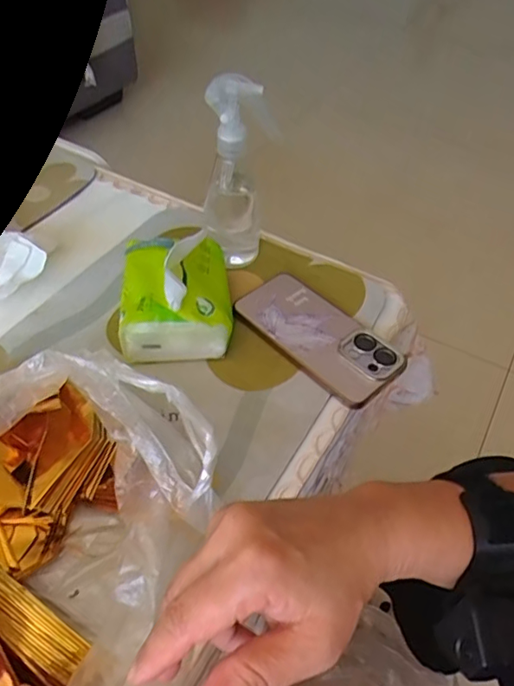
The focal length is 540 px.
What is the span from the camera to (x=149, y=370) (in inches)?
18.68

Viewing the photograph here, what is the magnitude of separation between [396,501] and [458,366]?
88.3 cm

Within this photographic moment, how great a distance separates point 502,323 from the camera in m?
1.024

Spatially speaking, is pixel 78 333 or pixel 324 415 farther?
pixel 78 333

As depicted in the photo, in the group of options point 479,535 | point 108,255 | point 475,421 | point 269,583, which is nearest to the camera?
point 269,583

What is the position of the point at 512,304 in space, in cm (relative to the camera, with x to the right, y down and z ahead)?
(47.5, -7.2, 99.9)

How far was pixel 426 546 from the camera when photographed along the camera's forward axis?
266 mm

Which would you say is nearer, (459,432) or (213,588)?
(213,588)

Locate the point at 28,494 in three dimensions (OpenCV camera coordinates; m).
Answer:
(-0.152, 0.100, 0.358)

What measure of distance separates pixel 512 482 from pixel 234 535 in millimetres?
185

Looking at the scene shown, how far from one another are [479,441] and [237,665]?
3.505 ft

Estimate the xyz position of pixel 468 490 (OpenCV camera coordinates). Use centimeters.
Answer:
(11.4, 8.0, 29.0)

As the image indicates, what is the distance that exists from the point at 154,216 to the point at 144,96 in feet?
4.373

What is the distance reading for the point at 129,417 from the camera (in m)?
0.332

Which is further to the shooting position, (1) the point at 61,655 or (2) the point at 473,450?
(2) the point at 473,450

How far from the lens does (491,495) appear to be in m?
0.290

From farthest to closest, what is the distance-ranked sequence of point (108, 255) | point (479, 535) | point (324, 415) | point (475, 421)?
point (475, 421) > point (108, 255) > point (324, 415) > point (479, 535)

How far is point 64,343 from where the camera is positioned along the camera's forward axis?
49.3 centimetres

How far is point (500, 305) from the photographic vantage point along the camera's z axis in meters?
1.009

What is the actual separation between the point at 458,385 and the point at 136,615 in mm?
951

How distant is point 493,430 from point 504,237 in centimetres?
43.6

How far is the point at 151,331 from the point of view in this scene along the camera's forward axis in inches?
17.57

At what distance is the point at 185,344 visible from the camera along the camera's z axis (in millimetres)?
461
